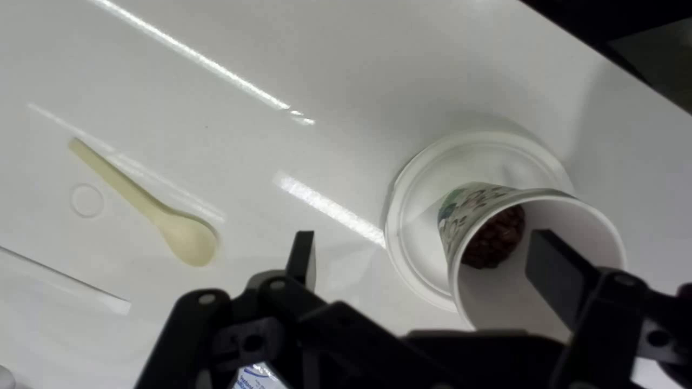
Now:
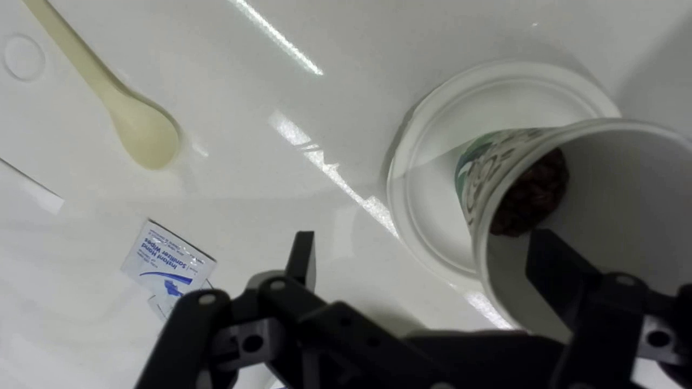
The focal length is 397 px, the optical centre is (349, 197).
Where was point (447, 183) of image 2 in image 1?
[432, 228]
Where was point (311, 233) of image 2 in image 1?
on the gripper
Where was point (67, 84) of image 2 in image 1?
[122, 213]
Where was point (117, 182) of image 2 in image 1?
[171, 281]
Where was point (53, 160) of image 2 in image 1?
[119, 274]
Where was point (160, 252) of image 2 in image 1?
hidden
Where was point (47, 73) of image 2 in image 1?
[106, 208]
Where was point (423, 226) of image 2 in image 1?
[422, 269]
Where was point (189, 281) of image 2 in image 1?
hidden
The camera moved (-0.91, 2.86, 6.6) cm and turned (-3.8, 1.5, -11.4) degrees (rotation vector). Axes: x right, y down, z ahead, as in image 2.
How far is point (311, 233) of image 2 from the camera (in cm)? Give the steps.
Match in image 1: it moves with the camera, so can't triangulate
Depth by eye ≈ 15.4 cm
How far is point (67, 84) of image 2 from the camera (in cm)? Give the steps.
Match in image 1: (122, 213)
Lens distortion: small
Corrected for the turn = (122, 213) rotated by (3.8, -1.5, 11.4) degrees = (111, 140)
Shift in y = 140 - 84 = 56 px
Pixels from centre = 140 - 197 = -57 px
Depth = (focal length × move down - pixels from centre × move ahead) / shift = (397 × 2.86 - (-57) × 6.6) / 56 = (1135.42 - (-376.2)) / 56 = 1511.62 / 56 = 27.0 cm
